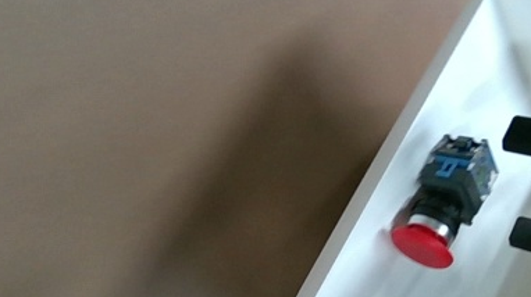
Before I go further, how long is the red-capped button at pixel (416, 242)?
Around 3.7 centimetres long.
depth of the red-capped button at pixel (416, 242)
Somewhere near 30.8 centimetres.
